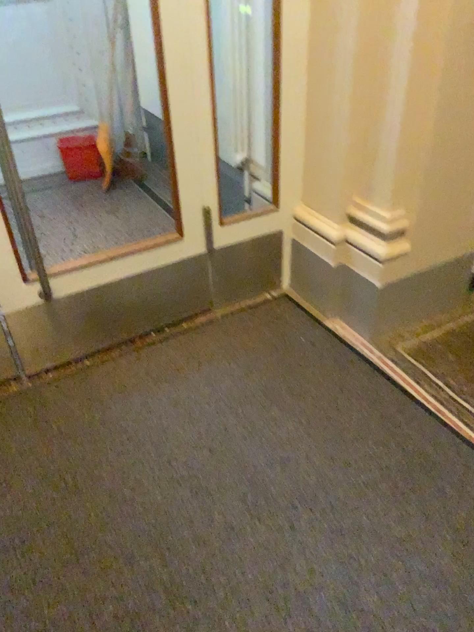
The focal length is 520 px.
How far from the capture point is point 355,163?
2006mm

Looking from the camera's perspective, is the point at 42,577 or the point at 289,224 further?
the point at 289,224

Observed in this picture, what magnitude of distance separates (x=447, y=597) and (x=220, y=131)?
223 cm

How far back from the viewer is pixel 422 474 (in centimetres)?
165

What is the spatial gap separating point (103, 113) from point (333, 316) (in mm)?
2648

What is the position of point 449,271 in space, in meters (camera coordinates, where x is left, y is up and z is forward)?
(-0.90, 0.16, 2.21)

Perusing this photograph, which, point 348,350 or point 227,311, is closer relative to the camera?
point 348,350

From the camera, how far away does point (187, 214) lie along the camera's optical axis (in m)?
2.08

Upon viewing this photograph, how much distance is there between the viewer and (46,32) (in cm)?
356

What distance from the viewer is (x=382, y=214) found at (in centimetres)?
202

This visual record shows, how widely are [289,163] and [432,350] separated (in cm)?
98

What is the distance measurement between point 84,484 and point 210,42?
2.01 metres

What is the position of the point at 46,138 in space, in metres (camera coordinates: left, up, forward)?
(1.37, 1.24, 3.81)

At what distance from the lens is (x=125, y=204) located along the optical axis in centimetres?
350

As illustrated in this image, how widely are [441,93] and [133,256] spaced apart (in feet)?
4.15

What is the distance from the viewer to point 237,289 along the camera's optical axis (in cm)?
244

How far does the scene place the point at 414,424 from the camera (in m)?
1.81

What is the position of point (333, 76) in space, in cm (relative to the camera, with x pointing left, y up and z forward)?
(-35, 83, 188)

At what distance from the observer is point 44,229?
306cm

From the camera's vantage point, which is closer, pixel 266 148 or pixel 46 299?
pixel 46 299

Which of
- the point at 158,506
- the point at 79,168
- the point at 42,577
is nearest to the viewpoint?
the point at 42,577

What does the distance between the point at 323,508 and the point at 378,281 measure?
0.91 metres

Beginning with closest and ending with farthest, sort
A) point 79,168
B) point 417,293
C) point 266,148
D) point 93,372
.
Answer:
point 93,372, point 417,293, point 266,148, point 79,168
